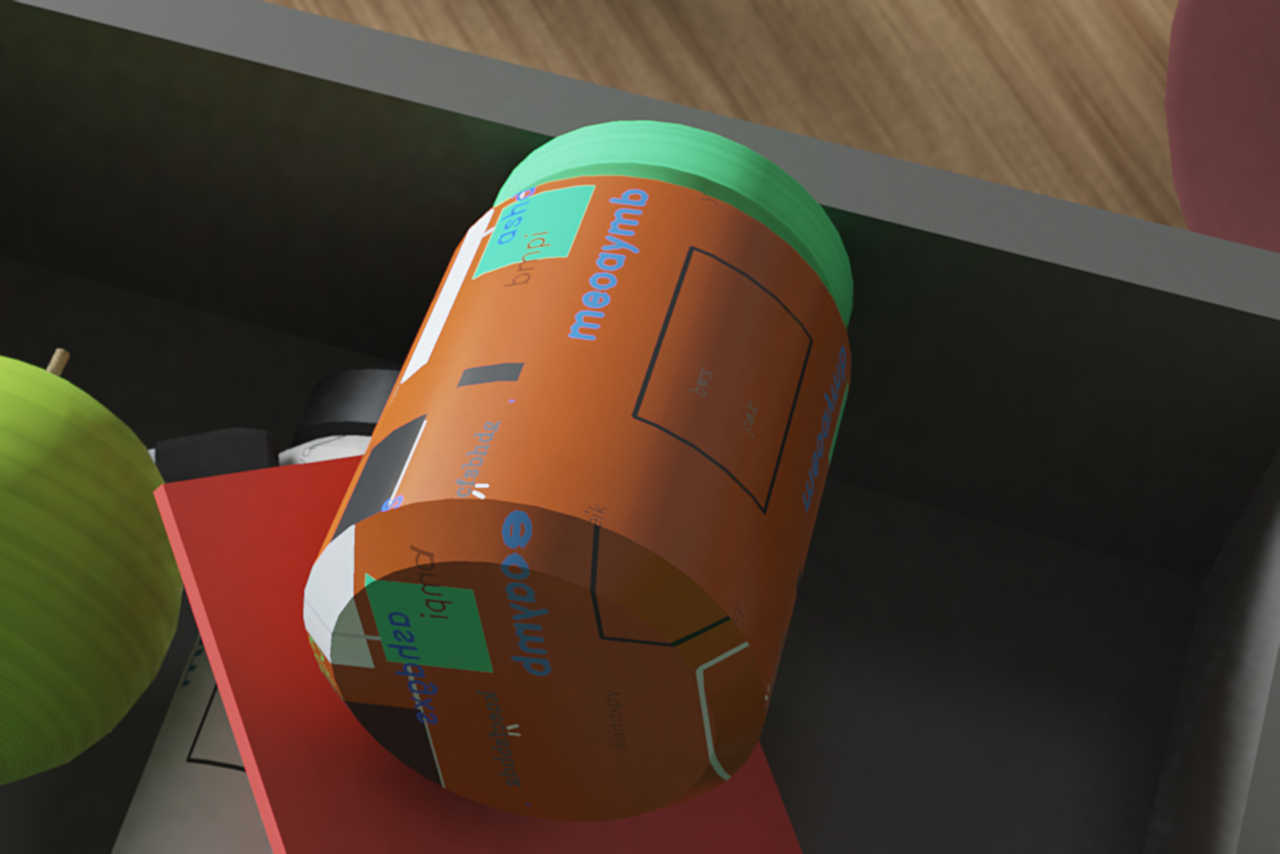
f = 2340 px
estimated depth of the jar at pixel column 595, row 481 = 13 in
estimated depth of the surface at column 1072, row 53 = 21 in
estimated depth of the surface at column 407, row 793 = 14 in
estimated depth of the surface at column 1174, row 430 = 17 in
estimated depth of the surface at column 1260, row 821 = 14 in
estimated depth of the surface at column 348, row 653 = 13 in
